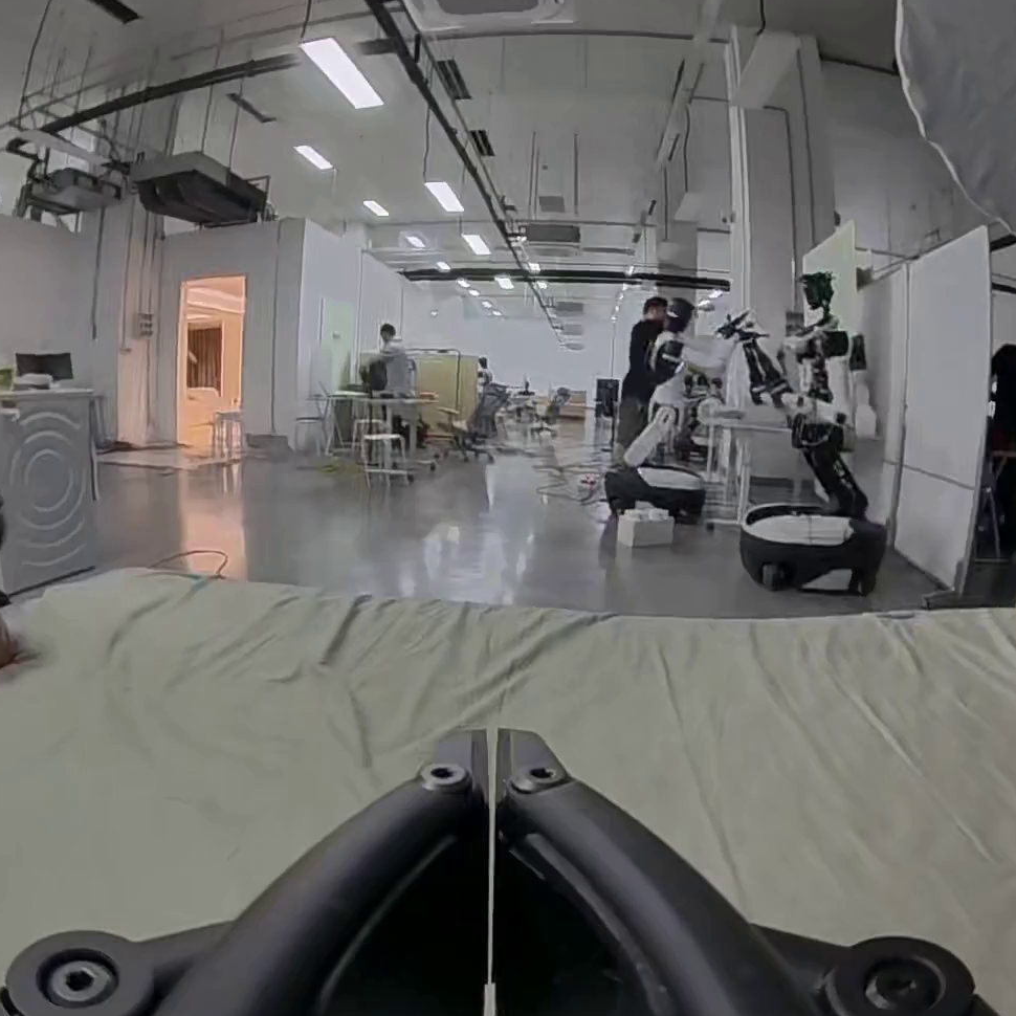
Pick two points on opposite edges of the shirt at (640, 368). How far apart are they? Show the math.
Physical size ≈ 61.9 cm
Endpoints: (636, 398), (649, 319)
Apparent size = √((649 − 636)² + (398 − 319)²) = 80 px
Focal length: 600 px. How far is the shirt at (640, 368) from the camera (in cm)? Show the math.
Distance = focal length × physical size / apparent size = 600 × 61.9 / 80 = 464.2 cm
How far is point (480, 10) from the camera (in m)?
2.94
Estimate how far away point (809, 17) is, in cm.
432.8
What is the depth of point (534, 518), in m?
4.19
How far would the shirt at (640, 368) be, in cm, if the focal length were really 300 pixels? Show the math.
Distance = focal length × physical size / apparent size = 300 × 61.9 / 80 = 232.1 cm
